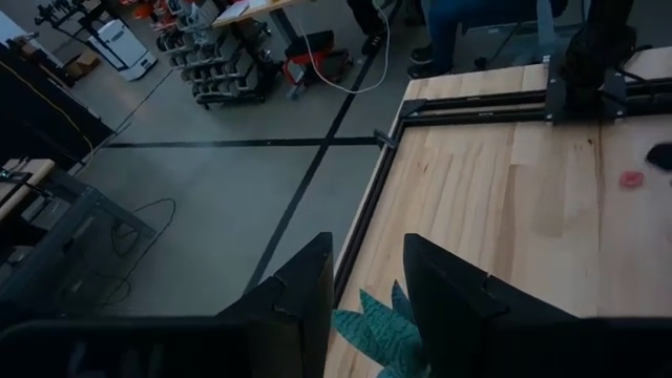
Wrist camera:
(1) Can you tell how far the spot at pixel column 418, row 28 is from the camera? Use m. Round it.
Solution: 2.89 m
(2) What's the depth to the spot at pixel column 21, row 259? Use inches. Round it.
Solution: 76 in
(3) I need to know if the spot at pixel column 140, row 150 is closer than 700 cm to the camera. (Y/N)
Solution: Y
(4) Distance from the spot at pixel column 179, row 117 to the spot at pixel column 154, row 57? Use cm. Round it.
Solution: 253 cm
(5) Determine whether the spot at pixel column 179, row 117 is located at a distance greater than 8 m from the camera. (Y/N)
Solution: N
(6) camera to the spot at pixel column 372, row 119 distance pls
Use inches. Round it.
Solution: 94 in
